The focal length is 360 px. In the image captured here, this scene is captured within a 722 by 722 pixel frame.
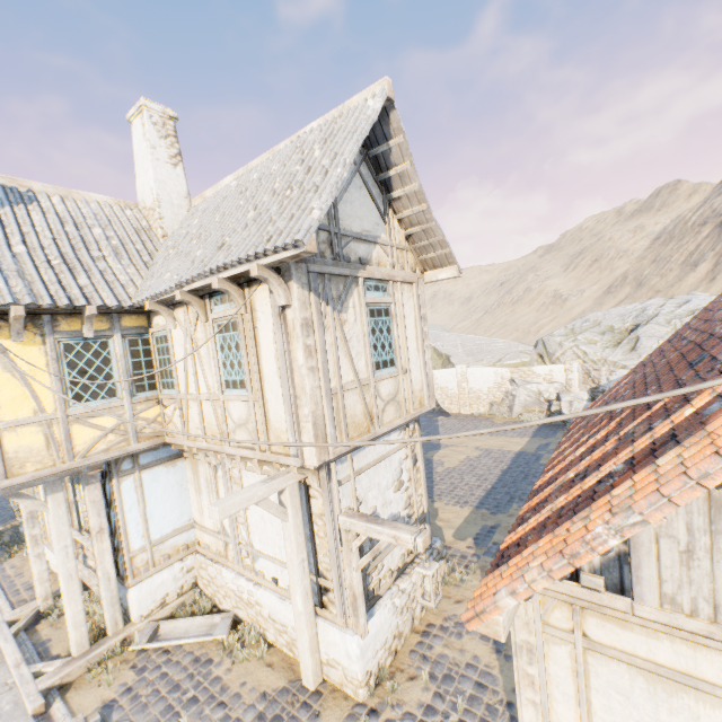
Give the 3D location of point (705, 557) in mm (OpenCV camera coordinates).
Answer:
(2872, 1640, 3008)

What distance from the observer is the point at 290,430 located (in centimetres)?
541

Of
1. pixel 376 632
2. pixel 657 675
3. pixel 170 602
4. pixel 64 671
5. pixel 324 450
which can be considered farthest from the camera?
pixel 170 602

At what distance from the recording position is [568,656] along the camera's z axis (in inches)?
152

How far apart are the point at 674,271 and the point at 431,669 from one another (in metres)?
65.7

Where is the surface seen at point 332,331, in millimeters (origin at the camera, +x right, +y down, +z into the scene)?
(-455, -473, 5715)

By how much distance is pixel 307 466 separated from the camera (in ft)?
18.1

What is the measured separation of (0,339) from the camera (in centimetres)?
604

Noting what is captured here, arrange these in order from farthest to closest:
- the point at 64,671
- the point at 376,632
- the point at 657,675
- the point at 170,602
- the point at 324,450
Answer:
the point at 170,602
the point at 64,671
the point at 376,632
the point at 324,450
the point at 657,675

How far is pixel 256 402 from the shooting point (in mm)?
5898

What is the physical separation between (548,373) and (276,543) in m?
18.9

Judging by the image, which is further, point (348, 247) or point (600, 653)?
point (348, 247)

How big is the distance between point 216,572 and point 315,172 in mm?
8599

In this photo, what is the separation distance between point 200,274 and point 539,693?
278 inches

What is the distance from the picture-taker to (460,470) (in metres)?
14.6

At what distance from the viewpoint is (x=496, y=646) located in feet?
21.4

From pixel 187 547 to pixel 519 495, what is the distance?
395 inches

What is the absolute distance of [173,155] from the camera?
9.59 m

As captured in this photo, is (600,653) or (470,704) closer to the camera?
(600,653)

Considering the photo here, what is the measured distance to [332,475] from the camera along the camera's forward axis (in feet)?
19.3

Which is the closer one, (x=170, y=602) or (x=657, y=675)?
(x=657, y=675)

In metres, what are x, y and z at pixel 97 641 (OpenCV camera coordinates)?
(-5.56, 5.92, 7.62)

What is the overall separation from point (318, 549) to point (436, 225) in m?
6.69
